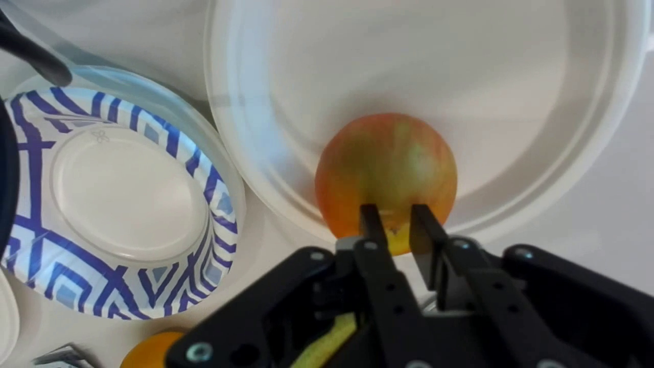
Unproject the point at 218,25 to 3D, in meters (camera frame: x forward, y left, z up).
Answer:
(0.192, 0.057, 0.082)

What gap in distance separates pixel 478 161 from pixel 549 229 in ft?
0.248

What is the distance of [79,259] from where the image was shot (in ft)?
0.837

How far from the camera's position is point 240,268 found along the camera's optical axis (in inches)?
10.93

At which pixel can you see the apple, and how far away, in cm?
(388, 163), 17.3 cm

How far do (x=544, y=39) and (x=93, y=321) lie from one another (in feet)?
1.230

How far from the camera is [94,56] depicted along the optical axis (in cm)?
20.8

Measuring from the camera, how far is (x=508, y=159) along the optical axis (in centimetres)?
23.2

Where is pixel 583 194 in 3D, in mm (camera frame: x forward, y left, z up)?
(242, -164, -5)

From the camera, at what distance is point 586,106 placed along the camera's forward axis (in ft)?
0.699

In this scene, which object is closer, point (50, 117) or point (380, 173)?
point (380, 173)

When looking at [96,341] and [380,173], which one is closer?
[380,173]

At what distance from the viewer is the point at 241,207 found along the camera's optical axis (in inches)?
9.08

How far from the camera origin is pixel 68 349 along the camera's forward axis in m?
0.319

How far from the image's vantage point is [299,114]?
0.220 m

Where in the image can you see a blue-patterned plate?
(127,189)

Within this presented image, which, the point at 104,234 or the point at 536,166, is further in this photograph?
the point at 104,234

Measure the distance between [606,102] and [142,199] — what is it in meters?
0.284

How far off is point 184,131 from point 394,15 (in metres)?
0.127
